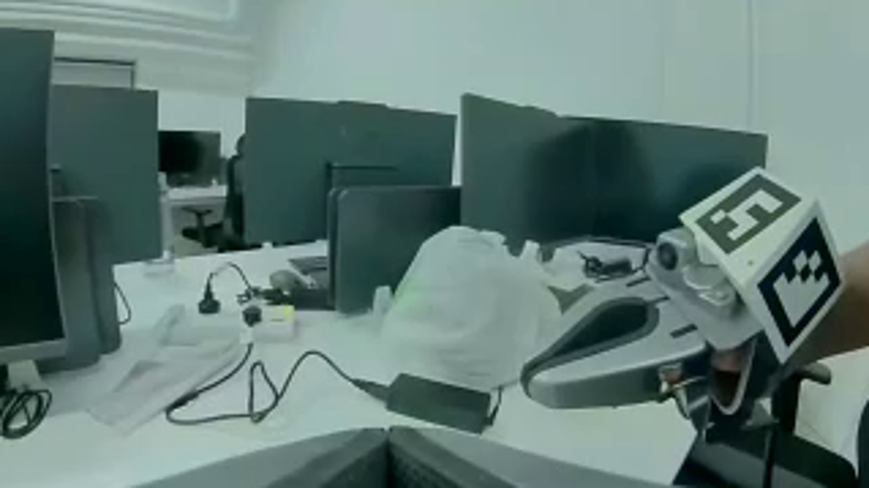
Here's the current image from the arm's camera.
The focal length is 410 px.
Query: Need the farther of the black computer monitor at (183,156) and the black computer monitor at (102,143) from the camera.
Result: black computer monitor at (183,156)
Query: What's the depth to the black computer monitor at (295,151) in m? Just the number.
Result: 0.894
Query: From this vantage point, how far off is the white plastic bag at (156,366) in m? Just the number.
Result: 0.538
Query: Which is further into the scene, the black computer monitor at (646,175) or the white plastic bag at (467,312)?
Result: black computer monitor
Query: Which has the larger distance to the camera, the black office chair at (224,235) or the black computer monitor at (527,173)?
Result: black office chair
